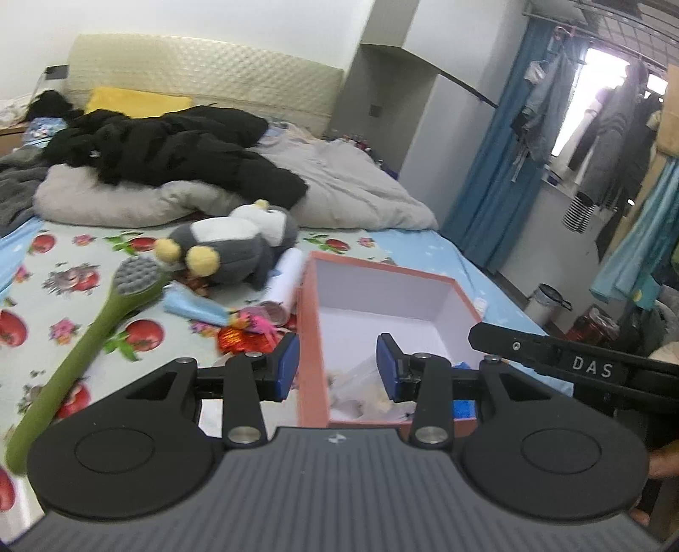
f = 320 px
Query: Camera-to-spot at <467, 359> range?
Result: 1.8 feet
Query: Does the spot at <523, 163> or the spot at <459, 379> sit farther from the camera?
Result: the spot at <523, 163>
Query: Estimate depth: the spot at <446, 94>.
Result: 6.1 feet
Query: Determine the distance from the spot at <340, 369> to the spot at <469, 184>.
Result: 7.9 feet
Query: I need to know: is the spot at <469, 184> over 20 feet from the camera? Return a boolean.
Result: false
